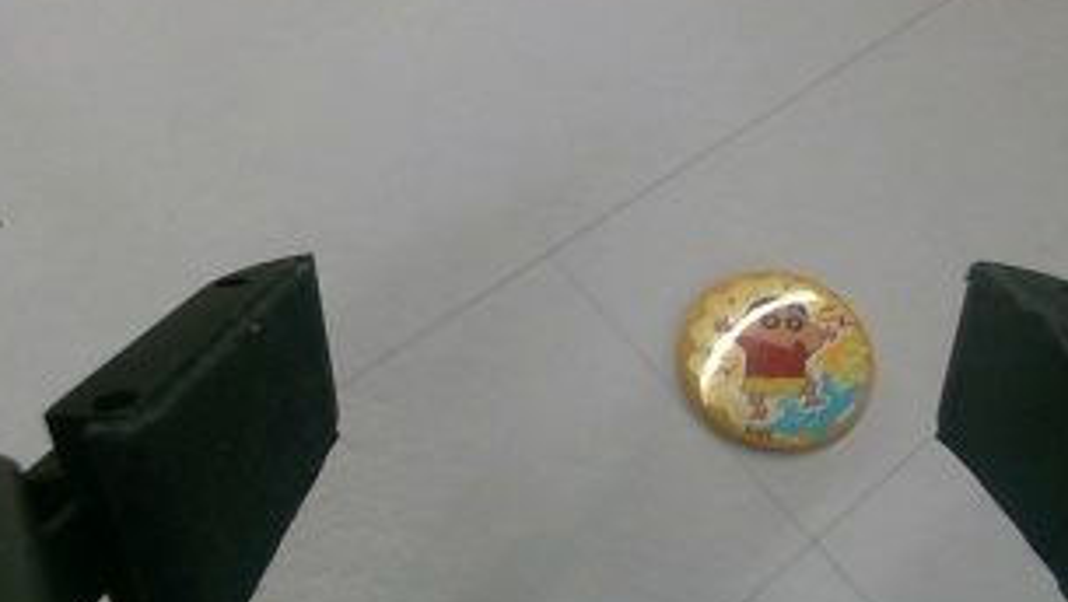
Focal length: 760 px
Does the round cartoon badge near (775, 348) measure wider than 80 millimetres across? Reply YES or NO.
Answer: NO
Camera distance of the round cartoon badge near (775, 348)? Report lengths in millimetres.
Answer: 172
